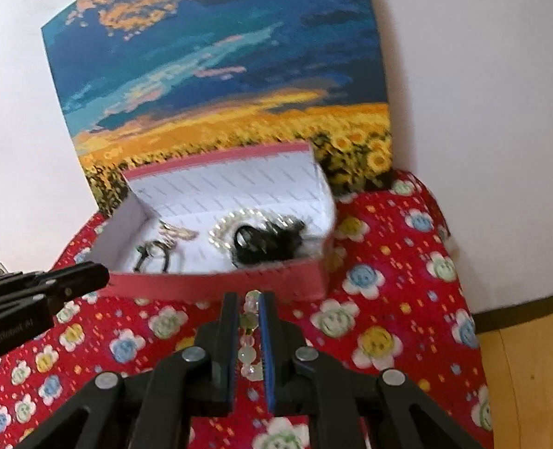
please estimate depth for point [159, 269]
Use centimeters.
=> 32.1cm.
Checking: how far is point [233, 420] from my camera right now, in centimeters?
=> 17.5cm.
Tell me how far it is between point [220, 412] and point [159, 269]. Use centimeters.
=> 28.7cm.
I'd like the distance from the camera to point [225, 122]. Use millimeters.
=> 353mm.
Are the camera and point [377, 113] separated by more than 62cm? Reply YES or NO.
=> NO.
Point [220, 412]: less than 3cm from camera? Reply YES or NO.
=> NO.
